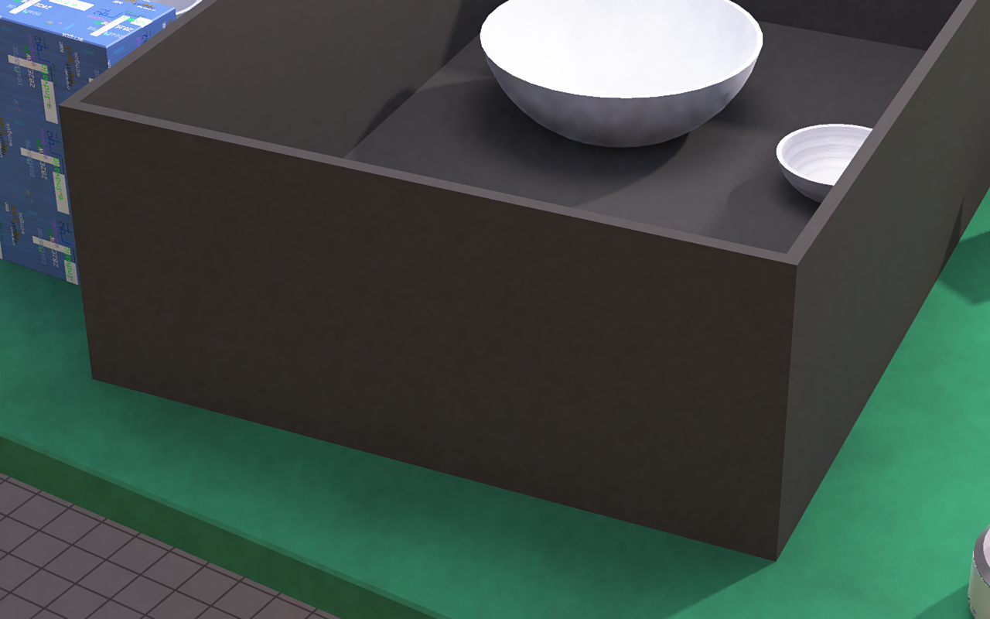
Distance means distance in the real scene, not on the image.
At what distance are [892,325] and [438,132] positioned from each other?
0.381m

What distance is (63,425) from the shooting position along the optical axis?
1.223 m

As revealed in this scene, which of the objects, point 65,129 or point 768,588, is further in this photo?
point 65,129

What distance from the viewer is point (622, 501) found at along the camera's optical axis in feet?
3.739

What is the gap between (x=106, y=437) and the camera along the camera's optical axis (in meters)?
1.212

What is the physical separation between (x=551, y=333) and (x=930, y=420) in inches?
9.45

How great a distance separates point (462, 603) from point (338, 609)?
0.071 metres

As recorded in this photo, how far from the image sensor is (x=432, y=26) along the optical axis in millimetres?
1557

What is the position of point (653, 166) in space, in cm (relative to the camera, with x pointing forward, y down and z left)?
(146.0, -9.2, -10.2)

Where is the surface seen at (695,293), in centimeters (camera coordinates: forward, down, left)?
(105.8, -0.7, -9.4)

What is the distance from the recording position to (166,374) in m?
1.234

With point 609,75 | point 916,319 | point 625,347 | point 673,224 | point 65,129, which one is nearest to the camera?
point 625,347

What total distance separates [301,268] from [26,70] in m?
0.239

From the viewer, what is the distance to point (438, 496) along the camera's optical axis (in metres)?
1.165

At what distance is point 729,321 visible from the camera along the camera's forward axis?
1.058 m

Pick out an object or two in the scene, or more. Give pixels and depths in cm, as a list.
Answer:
- bowl [621, 64]: 156.0 cm

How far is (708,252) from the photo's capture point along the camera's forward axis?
1.044 meters

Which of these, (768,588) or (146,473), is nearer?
(768,588)
